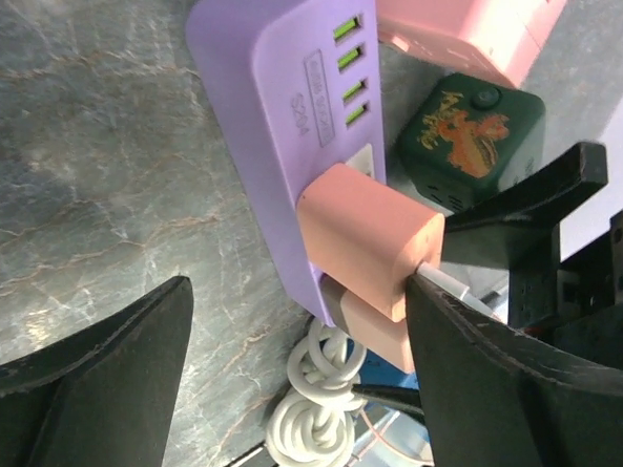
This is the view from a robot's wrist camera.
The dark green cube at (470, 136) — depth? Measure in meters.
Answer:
0.23 meters
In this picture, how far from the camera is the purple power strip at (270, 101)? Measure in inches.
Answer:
5 inches
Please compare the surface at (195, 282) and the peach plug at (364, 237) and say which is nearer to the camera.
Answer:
the peach plug at (364, 237)
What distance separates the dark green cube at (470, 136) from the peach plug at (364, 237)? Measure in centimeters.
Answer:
12 centimeters
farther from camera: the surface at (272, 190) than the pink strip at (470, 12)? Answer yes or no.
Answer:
yes
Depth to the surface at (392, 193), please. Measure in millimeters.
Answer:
146 millimeters
